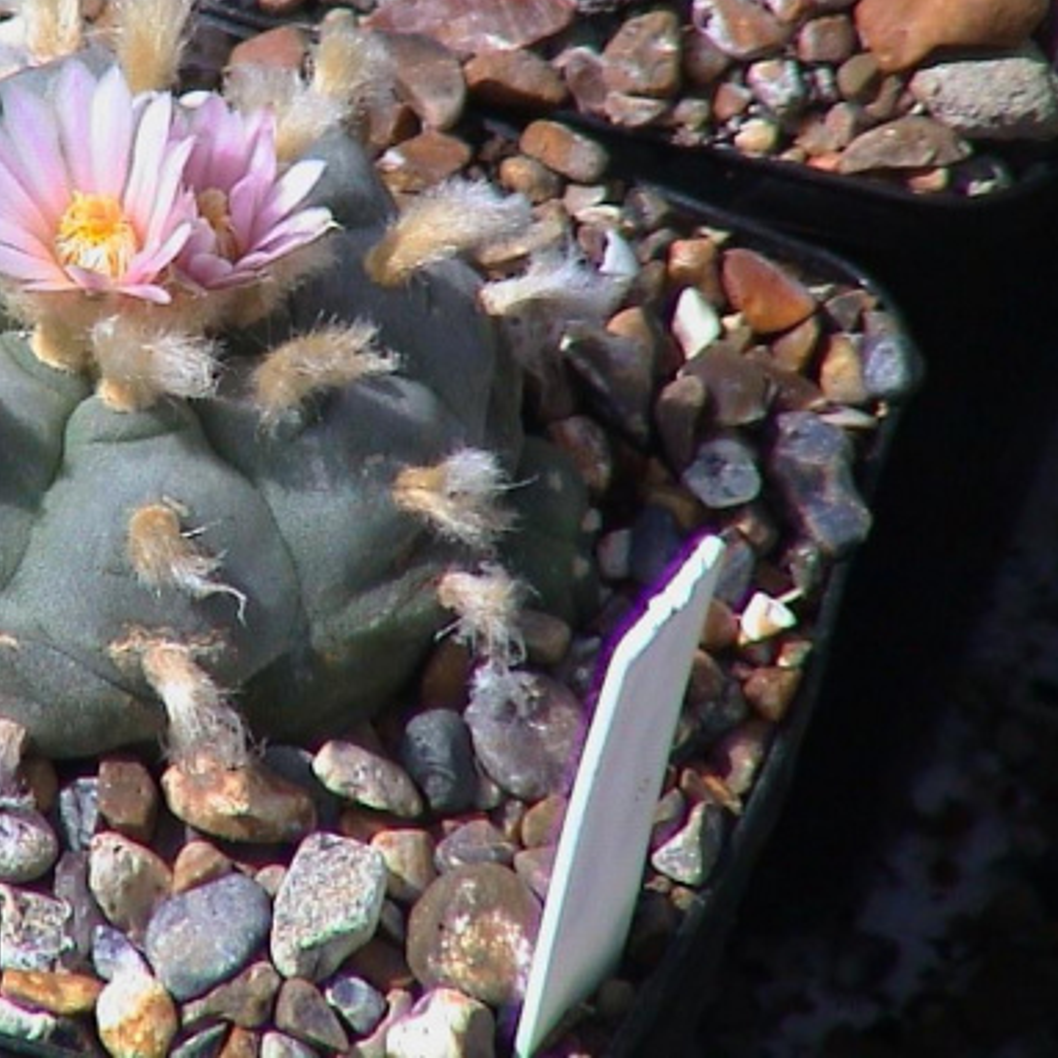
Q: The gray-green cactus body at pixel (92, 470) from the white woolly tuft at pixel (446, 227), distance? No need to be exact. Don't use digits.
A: four centimetres
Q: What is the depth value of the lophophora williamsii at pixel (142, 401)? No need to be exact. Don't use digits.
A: thirty centimetres
